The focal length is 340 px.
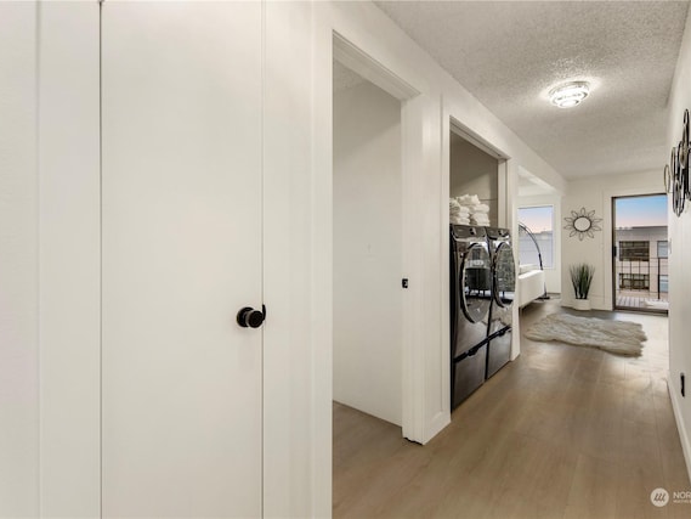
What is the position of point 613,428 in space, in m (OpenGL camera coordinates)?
(1.76, -1.10, -2.16)

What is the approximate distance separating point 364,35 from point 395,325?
1.71m

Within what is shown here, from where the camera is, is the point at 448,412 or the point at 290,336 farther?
the point at 448,412

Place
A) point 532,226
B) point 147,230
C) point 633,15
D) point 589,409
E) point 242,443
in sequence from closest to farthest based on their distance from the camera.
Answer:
point 147,230
point 242,443
point 633,15
point 589,409
point 532,226

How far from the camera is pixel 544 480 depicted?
169 cm

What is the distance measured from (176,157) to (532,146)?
444 centimetres

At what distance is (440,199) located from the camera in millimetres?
2264

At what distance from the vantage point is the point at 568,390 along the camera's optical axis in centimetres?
273

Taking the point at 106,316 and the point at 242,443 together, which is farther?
the point at 242,443

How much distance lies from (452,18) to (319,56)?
0.95m

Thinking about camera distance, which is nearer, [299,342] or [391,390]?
[299,342]

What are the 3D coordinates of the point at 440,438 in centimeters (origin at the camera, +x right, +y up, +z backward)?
(61, -114, -214)

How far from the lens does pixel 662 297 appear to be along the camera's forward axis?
23.1 feet

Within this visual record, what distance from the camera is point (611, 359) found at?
344 centimetres

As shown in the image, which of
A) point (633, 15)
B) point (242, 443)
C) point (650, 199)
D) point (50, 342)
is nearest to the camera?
point (50, 342)

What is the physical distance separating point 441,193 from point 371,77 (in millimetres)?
864

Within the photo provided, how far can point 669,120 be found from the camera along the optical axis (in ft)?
9.66

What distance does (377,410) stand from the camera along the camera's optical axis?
2.44 m

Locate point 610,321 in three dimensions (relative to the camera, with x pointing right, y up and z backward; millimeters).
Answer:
(4029, -942, -5022)

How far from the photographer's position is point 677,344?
2.38m

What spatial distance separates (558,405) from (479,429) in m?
0.77

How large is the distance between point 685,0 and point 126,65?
253 cm

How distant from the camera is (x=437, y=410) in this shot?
2218 mm
